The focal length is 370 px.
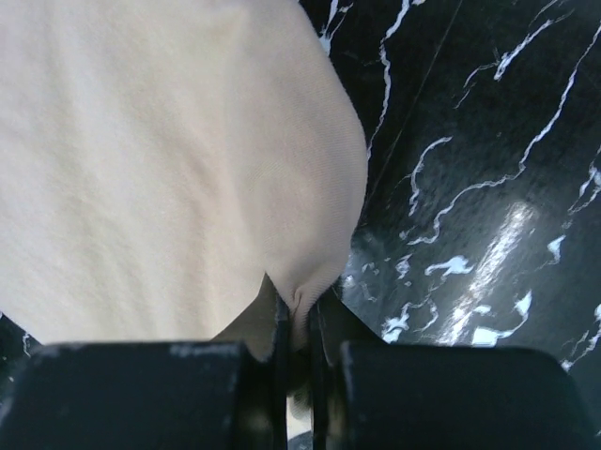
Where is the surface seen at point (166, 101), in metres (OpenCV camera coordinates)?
(-0.061, -0.056, 0.161)

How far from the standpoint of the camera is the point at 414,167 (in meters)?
0.175

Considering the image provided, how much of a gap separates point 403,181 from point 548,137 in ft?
0.215

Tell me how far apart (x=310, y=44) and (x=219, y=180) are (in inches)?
2.69

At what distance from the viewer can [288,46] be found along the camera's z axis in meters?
0.133

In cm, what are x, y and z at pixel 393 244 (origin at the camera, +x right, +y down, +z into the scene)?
(4.6, 0.8, 18.8)

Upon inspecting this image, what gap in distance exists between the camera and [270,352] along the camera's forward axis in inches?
2.79

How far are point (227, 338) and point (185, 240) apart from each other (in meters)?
0.107

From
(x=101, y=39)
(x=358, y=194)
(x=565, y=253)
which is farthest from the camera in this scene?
(x=565, y=253)

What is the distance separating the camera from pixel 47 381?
32mm

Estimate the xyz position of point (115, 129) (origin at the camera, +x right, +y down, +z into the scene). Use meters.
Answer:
(-0.087, -0.046, 0.169)

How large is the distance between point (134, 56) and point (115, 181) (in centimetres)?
5.9

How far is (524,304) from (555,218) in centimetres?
4.7

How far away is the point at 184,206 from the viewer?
17.3cm

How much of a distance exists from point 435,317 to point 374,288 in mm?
37

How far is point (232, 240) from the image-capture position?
0.556 feet

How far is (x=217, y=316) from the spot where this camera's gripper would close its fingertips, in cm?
6.2

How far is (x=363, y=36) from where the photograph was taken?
0.160m

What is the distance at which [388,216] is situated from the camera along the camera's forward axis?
7.25 inches

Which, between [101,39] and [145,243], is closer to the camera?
[101,39]

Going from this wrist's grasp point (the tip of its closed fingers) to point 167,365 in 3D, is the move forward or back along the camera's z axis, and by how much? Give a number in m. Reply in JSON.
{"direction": "back", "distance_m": 0.116}

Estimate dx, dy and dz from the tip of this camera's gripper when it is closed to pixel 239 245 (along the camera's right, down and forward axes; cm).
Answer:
(-2.8, -1.2, 1.9)

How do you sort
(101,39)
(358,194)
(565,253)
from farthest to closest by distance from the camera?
(565,253), (101,39), (358,194)

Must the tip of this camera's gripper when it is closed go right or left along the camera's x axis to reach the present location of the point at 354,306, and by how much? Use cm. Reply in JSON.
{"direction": "right", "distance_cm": 2.9}

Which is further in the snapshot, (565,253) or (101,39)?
(565,253)

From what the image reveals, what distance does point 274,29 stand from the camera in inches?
5.29

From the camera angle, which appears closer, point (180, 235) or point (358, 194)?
point (358, 194)
